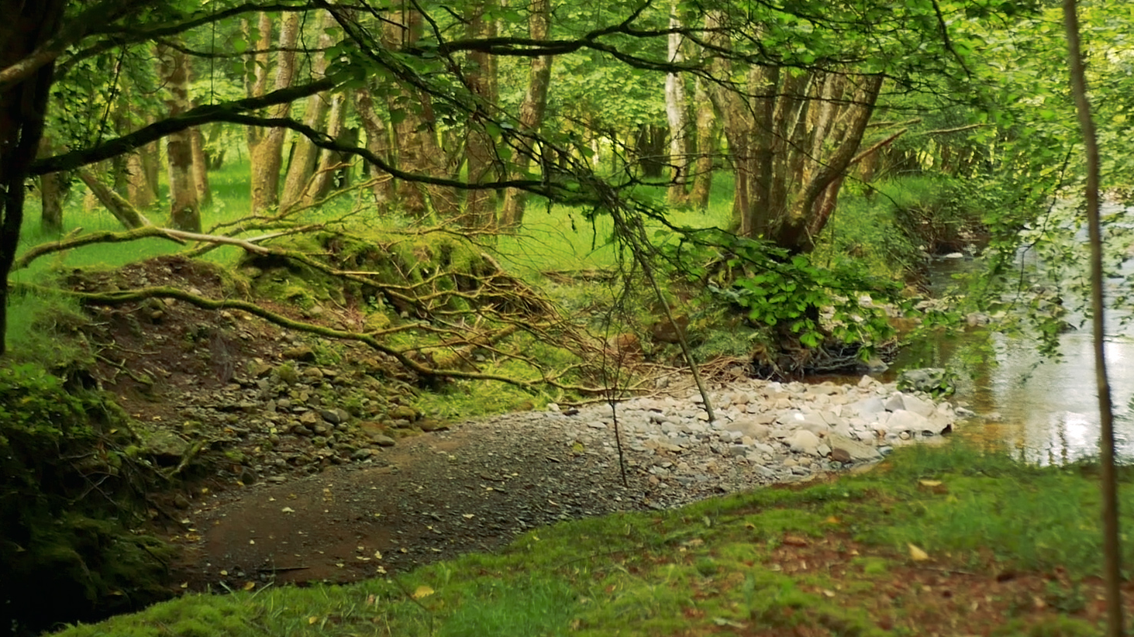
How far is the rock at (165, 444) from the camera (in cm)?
747.3
